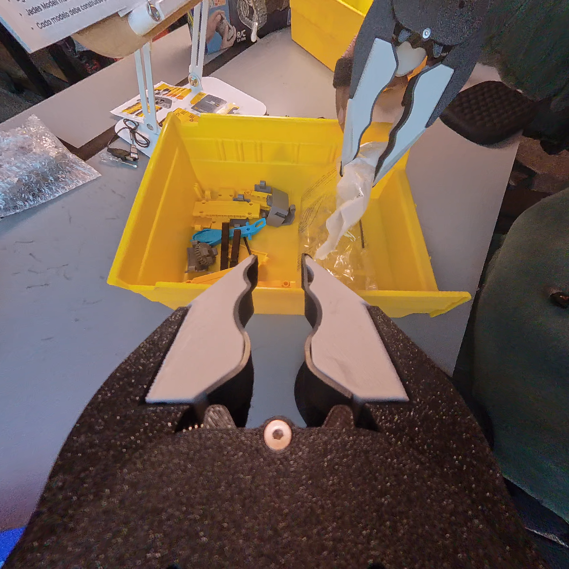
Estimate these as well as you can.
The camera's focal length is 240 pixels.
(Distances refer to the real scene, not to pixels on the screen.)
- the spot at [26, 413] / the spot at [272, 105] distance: 22 inches
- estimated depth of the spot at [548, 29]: 9 inches
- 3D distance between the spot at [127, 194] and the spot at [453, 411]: 17 inches
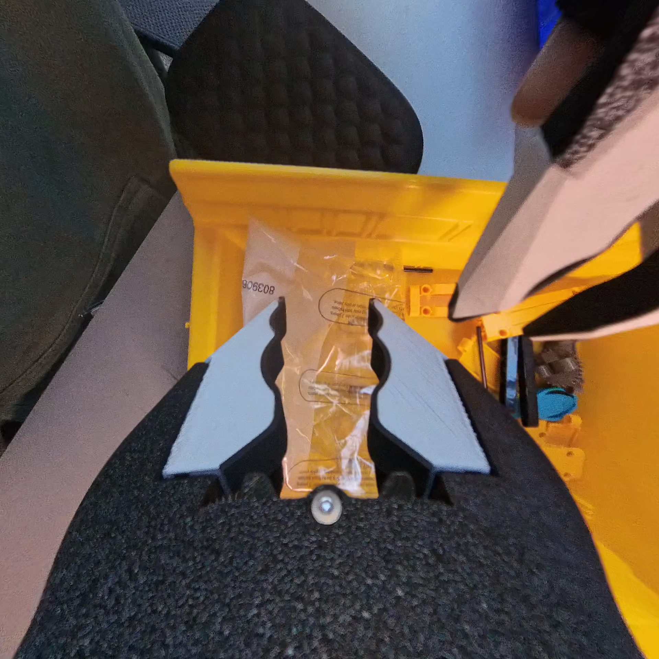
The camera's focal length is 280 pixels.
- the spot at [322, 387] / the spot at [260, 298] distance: 3 inches
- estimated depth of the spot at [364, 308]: 7 inches
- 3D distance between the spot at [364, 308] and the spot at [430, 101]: 7 inches
